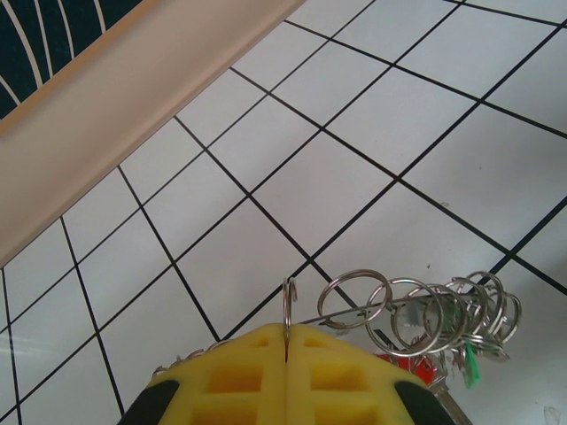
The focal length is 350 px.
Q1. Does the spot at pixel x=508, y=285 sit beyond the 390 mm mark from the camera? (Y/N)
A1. N

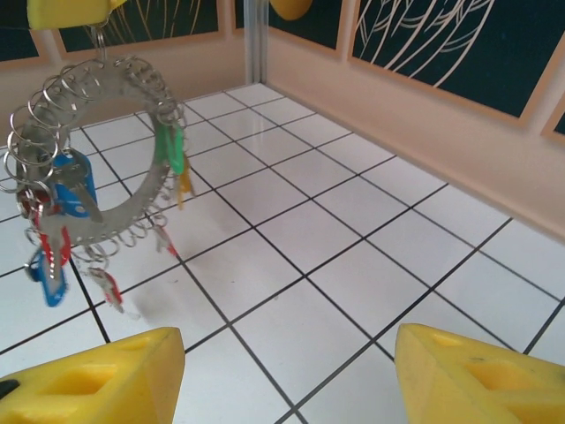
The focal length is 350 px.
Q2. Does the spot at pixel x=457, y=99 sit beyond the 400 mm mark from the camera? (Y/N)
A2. Y

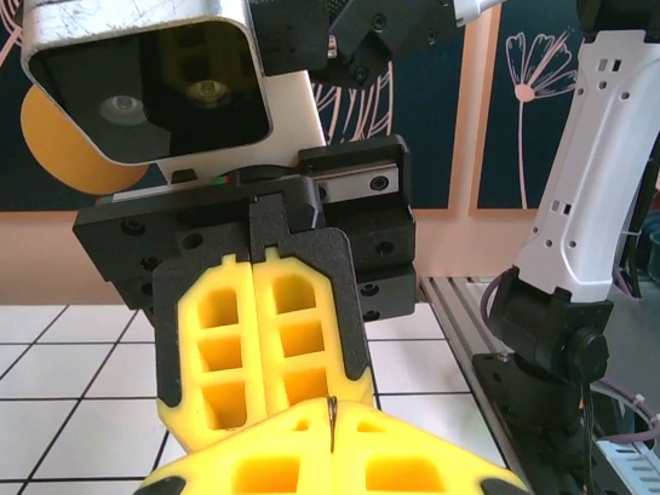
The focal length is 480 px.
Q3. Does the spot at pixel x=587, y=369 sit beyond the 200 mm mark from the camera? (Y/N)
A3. Y

